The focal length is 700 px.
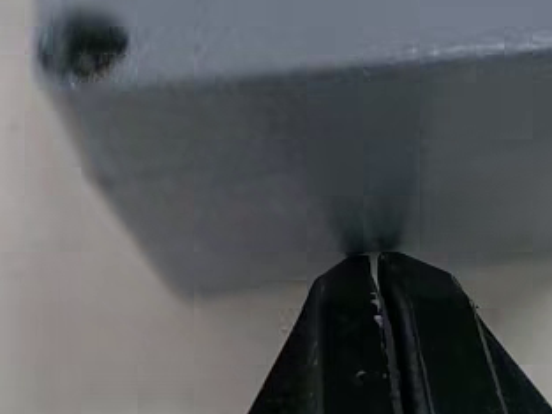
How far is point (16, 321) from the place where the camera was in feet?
0.342

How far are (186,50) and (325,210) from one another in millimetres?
31

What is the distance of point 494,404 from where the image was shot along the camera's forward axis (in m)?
0.062

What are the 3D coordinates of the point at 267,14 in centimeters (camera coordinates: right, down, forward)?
(-0.1, -1.7, 6.2)

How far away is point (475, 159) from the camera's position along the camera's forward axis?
2.97 inches

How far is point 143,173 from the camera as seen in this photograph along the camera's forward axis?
7.2 centimetres

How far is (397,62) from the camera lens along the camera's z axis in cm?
5.9

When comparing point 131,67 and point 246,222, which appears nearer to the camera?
point 131,67

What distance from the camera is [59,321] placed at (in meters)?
0.104

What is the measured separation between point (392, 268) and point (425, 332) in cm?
1.3

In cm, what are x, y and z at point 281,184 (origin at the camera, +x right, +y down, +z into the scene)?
(0.1, -0.2, 7.6)

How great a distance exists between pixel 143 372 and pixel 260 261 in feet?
0.079

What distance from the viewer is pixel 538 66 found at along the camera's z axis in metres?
0.061

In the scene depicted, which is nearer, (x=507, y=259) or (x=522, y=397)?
(x=522, y=397)

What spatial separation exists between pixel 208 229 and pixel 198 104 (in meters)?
0.026

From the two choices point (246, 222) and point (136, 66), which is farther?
point (246, 222)

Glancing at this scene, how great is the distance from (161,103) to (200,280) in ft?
0.139

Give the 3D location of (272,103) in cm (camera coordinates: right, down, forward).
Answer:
(0.0, -0.9, 6.3)

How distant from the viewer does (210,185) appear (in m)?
0.075

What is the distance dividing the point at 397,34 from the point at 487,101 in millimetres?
12

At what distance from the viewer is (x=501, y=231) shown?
95 millimetres
